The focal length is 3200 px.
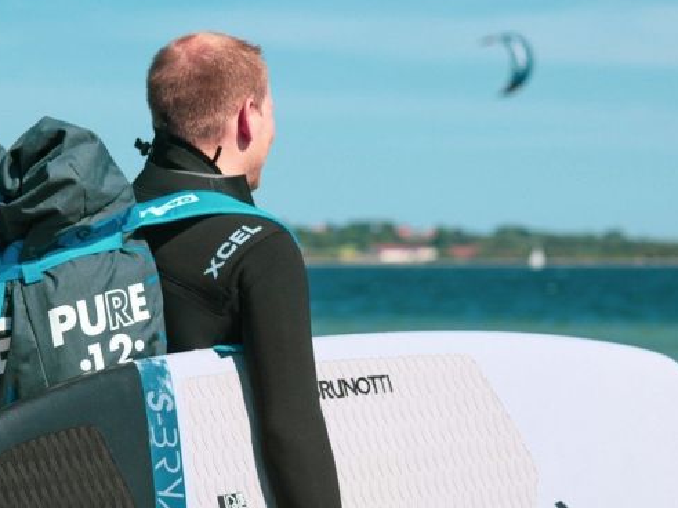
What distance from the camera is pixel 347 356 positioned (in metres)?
5.39

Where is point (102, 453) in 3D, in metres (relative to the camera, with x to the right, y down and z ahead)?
(-0.35, 0.30, 4.75)

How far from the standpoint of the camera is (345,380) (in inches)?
209

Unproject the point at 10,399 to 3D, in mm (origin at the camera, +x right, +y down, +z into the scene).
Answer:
(-480, 213, 4665)

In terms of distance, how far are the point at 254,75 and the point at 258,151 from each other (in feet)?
0.56

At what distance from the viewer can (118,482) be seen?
4784 mm

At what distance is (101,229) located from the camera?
4.57m

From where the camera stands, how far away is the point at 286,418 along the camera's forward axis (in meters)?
4.46

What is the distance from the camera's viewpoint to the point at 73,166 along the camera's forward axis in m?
4.53

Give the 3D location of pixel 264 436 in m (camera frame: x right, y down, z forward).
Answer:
(-0.11, 0.26, 4.54)

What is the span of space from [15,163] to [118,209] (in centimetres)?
23

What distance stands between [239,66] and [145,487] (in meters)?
0.67

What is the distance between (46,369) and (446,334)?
1365mm

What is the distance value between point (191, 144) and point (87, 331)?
328 millimetres

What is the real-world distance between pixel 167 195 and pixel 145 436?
39cm

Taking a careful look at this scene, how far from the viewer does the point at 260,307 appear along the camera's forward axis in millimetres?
4393

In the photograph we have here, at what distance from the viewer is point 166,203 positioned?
15.2 feet

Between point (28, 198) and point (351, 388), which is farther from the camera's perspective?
point (351, 388)

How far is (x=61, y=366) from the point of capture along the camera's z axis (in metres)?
4.64
